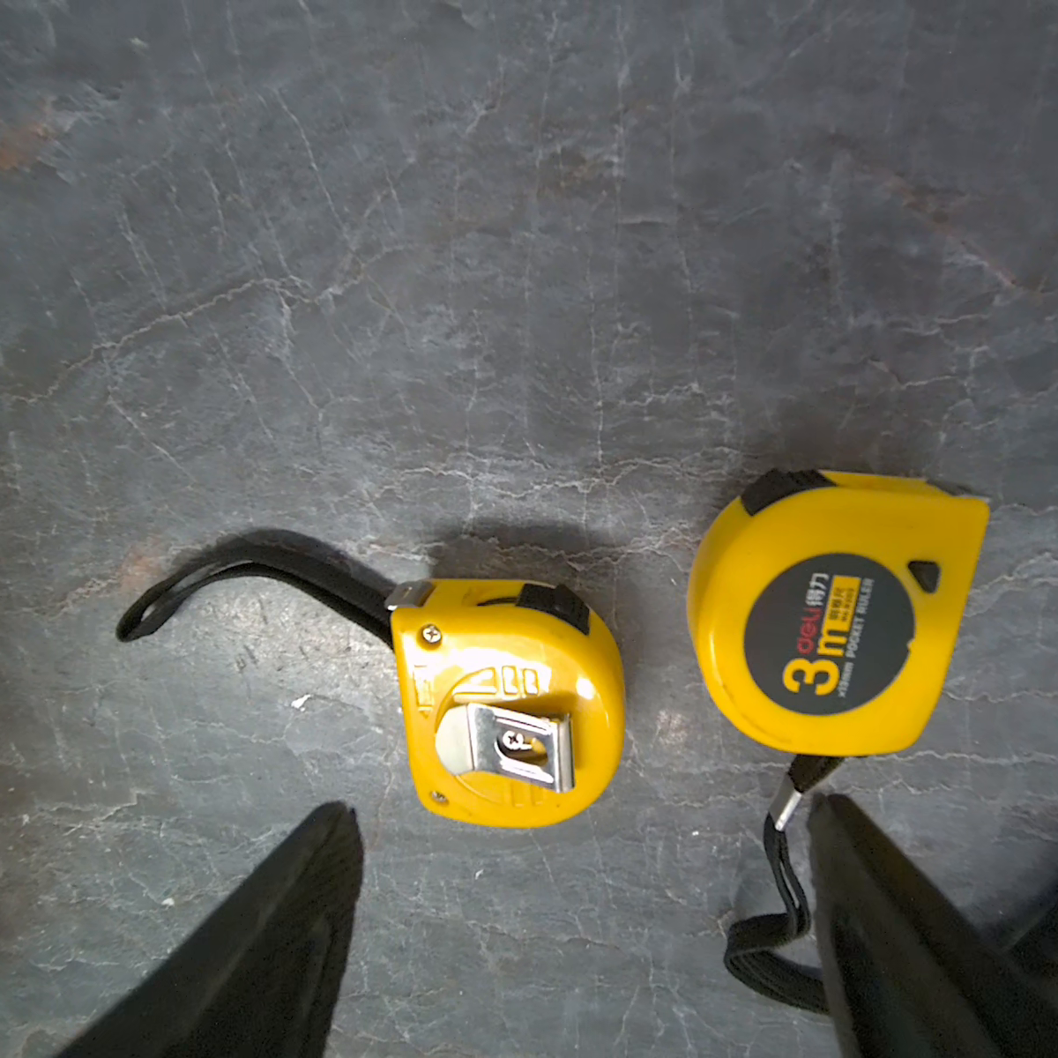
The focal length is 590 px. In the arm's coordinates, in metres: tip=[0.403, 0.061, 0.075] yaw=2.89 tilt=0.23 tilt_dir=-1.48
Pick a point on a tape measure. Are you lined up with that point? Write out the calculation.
Tape measure: pixel (511, 677)
Going straight down, the gripper lands at: (598, 700)
Gap right in the picture ≈ -0.021 m
Gap up in the picture ≈ 0.005 m
Picture right, in the arm's axes = (cos(yaw), sin(yaw)) = (cos(2.89), sin(2.89)) = (-0.969, 0.249)
Picture up, in the arm's axes = (-sin(yaw), cos(yaw)) = (-0.249, -0.969)
Move = gap right × picture right + gap up × picture up = -0.021 × (-0.969, 0.249) + 0.005 × (-0.249, -0.969) = (0.019, -0.010) m
Target = tip + move = (0.403, 0.061) + (0.019, -0.010) = (0.422, 0.051) m
Length of the move = √(0.019² + (-0.010)²) = 0.021 m
Lined up (within 0.02 m)? 0.021 ≥ 0.02, so no
